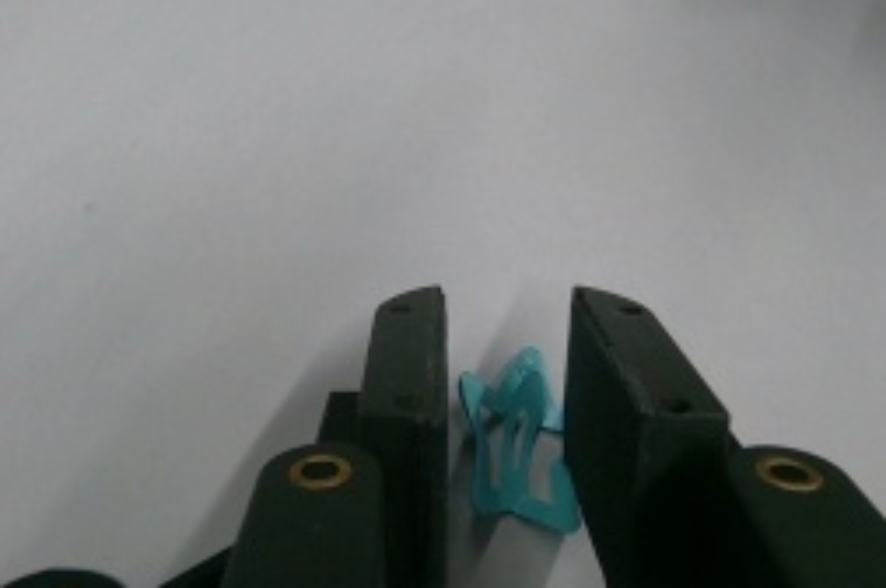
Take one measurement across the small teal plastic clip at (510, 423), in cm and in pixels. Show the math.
True size: about 2.2 cm
Endpoints: (501, 370), (528, 521)
Size in the image = sqrt((528 - 501)^2 + (521 - 370)^2) = 153 px
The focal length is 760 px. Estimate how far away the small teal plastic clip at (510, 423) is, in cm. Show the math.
Depth = focal length * true size / size in the image = 760 * 2.2 / 153 = 10.9 cm
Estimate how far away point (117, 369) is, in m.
0.111
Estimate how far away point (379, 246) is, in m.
0.129
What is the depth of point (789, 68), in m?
0.171
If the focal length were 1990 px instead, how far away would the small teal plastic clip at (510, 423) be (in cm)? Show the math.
Depth = focal length * true size / size in the image = 1990 * 2.2 / 153 = 28.6 cm
